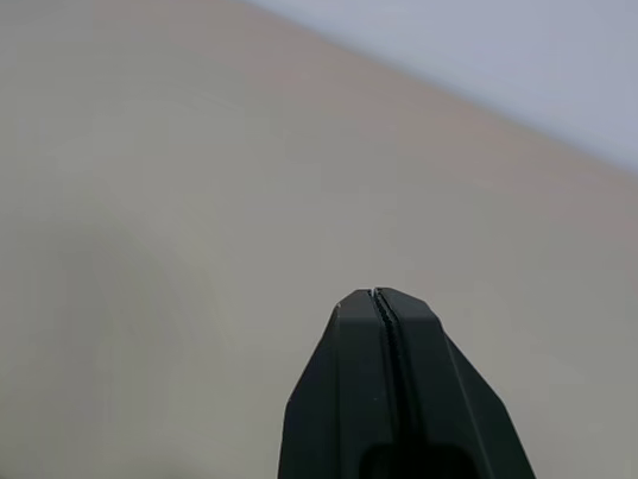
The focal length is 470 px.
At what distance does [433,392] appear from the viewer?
63 mm

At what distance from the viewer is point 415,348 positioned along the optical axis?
0.07m

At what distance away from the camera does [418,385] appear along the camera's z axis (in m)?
0.06

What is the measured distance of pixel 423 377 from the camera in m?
0.07

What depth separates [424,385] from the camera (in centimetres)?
6.4

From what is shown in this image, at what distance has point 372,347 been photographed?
0.232 ft

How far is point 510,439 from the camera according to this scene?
0.199 feet

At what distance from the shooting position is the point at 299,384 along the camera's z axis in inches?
2.77

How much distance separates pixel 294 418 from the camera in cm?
6.4

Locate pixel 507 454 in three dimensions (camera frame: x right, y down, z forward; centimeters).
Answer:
(2.5, 2.8, 5.9)
